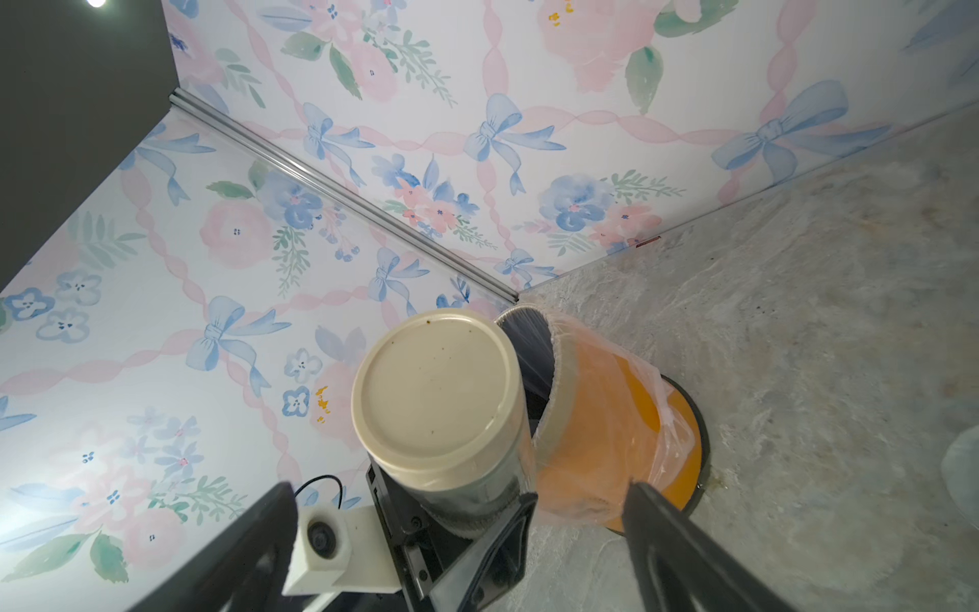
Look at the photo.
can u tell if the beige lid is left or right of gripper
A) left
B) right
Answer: A)
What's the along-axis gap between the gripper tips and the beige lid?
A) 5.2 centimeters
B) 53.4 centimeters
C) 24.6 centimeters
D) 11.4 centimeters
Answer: A)
